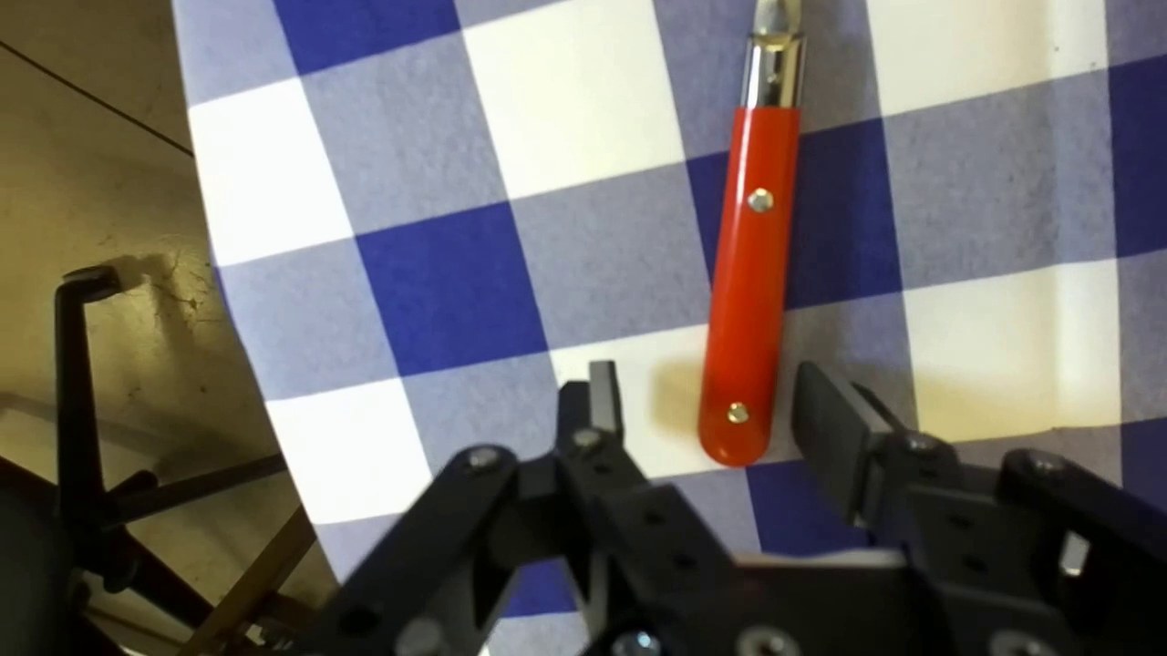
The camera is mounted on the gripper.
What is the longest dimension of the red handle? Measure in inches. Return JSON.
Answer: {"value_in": 3.5}
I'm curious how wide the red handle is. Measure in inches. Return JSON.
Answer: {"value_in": 0.7}
